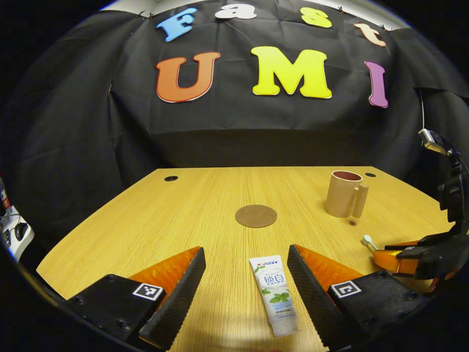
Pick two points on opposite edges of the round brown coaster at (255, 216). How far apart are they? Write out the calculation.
Actual span ≈ 8.8 cm
Opposite edges: (235, 216), (277, 216)
Apparent span = 277 - 235 = 42 px
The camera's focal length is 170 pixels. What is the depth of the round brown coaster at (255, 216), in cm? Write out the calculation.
Distance from the camera = focal length · actual span / apparent span = 170 · 8.8 / 42 = 35.6 cm
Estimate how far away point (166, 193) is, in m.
0.446
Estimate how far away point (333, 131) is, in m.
0.623
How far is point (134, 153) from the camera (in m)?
0.610
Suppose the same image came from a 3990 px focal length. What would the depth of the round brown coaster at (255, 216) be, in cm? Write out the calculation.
Distance from the camera = focal length · actual span / apparent span = 3990 · 8.8 / 42 = 836.0 cm
